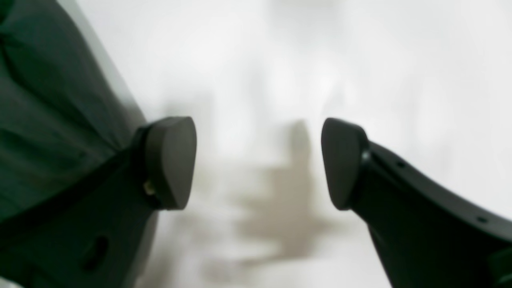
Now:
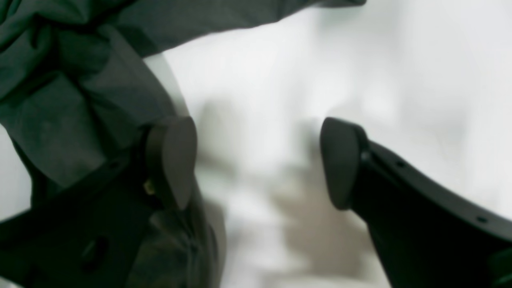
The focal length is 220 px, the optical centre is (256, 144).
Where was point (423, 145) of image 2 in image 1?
[315, 67]
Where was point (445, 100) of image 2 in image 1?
[328, 28]
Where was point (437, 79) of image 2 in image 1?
[321, 10]
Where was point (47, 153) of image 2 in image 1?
out of view
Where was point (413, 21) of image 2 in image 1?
out of view
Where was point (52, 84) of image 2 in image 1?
out of view
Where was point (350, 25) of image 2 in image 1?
out of view
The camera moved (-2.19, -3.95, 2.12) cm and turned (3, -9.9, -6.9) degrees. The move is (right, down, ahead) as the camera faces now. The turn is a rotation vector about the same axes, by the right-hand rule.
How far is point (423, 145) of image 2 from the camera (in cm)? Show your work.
Same point in image 1: (315, 67)
Lens distortion: small
With the camera's turn undone = (315, 67) rotated by (-3, 9.9, 6.9) degrees = (366, 85)
Parallax in y = 85 − 145 = -60 px
Pixels from centre = 85 − 144 = -59 px
Depth = (focal length × move down − pixels from centre × move ahead) ÷ parallax = (220 × (-3.95) − (-59) × 2.12) ÷ (-60) = (-869 − (-125.08)) ÷ (-60) = -743.92 ÷ (-60) = 12.4 cm
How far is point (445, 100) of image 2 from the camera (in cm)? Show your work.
Same point in image 1: (328, 28)
Lens distortion: small
With the camera's turn undone = (328, 28) rotated by (-3, 9.9, 6.9) degrees = (384, 46)
Parallax in x = 384 − 445 = -61 px
Pixels from centre = 384 − 256 = 128 px
Depth = (focal length × move right − pixels from centre × move ahead) ÷ parallax = (220 × (-2.19) − 128 × 2.12) ÷ (-61) = (-481.8 − 271.36) ÷ (-61) = -753.16 ÷ (-61) = 12.3 cm
